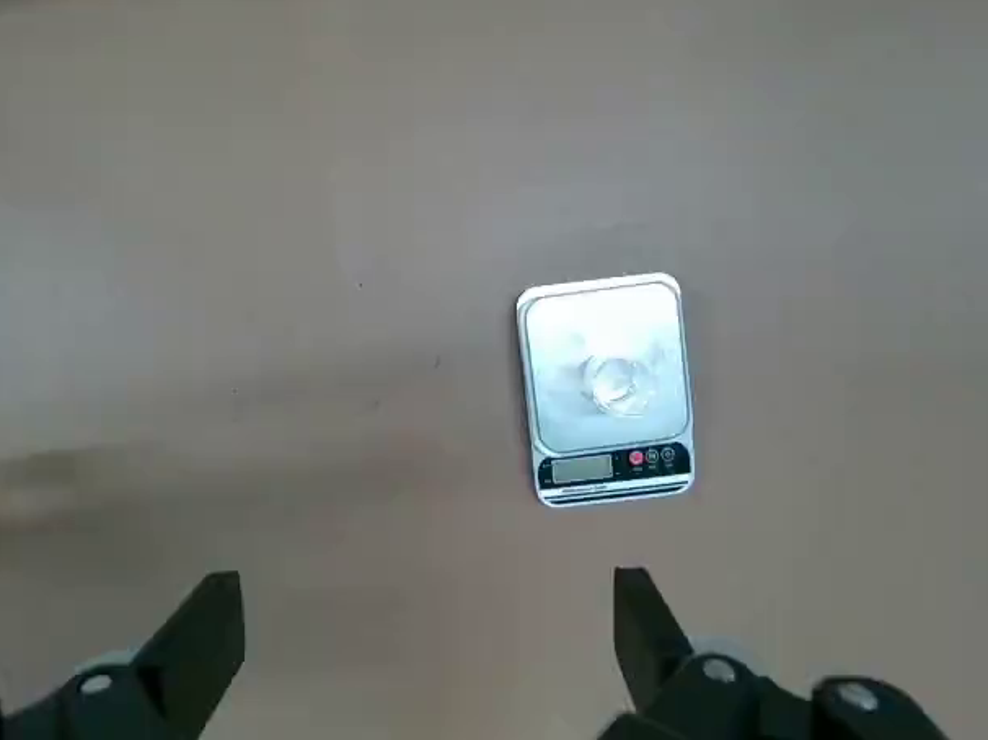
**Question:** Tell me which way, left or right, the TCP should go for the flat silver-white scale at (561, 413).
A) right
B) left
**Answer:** A) right

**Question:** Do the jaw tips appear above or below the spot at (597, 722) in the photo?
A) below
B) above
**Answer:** B) above

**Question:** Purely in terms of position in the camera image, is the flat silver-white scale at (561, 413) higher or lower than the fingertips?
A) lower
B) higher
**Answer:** B) higher

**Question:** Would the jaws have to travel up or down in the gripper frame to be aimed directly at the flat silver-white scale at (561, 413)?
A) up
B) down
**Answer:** B) down

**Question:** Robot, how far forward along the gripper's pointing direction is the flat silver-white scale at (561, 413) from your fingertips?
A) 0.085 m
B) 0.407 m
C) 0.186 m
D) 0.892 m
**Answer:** B) 0.407 m

